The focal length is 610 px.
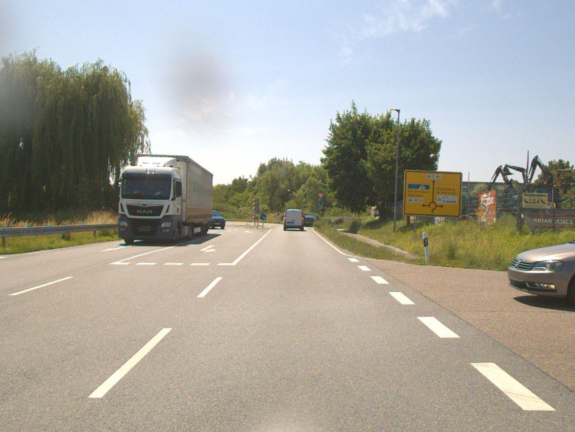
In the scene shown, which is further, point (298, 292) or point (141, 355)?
point (298, 292)

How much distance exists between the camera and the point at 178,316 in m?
8.94

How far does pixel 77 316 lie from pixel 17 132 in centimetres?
5106

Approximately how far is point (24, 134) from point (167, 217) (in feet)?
100

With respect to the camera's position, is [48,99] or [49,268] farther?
[48,99]

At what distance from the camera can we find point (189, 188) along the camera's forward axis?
30754 millimetres

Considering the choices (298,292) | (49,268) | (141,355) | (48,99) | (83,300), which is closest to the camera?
(141,355)

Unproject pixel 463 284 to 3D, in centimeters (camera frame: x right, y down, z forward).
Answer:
(369, 137, 1277)

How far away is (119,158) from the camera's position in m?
51.9

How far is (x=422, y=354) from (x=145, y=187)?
24.9m

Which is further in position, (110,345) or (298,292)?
(298,292)

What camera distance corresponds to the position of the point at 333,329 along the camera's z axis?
807cm

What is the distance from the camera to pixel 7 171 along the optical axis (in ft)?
168

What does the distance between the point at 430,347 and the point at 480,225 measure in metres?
22.0

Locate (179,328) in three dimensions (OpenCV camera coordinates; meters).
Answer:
(-1.40, 1.40, 8.05)

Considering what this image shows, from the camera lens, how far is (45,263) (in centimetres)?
1712

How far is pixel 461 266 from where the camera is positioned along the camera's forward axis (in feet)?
58.0

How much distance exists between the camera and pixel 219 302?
34.6ft

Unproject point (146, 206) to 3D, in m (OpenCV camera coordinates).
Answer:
(-6.32, -0.41, 27.75)

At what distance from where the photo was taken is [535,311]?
932cm

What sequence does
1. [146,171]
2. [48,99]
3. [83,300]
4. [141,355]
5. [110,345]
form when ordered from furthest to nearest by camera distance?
1. [48,99]
2. [146,171]
3. [83,300]
4. [110,345]
5. [141,355]

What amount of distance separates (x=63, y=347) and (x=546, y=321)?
6326 mm

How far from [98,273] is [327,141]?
4539 cm
